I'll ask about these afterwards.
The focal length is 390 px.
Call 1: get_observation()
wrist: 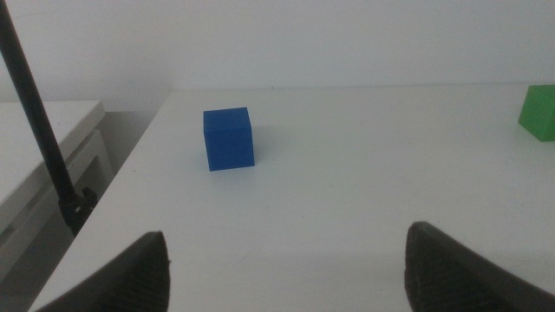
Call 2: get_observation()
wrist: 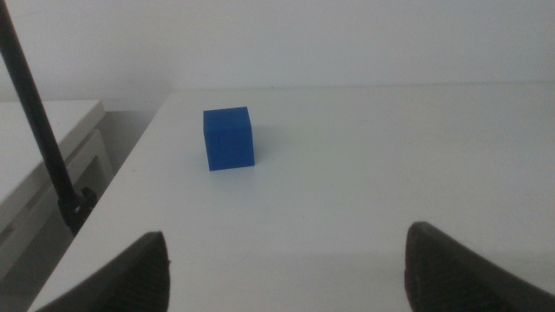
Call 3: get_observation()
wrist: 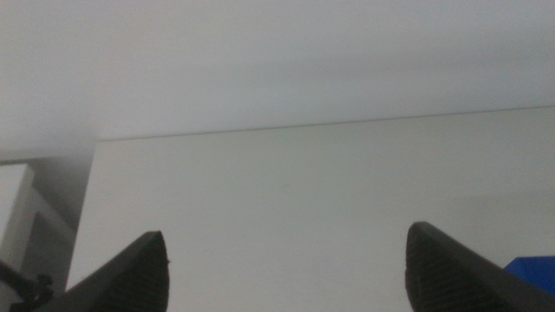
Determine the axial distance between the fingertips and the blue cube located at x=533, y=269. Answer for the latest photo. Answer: 0.206 meters
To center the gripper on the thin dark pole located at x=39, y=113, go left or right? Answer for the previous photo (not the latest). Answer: left
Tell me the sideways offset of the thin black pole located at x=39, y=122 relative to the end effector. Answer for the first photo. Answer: left 0.269 meters
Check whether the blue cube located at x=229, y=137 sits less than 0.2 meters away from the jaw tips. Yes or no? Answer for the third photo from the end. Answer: no
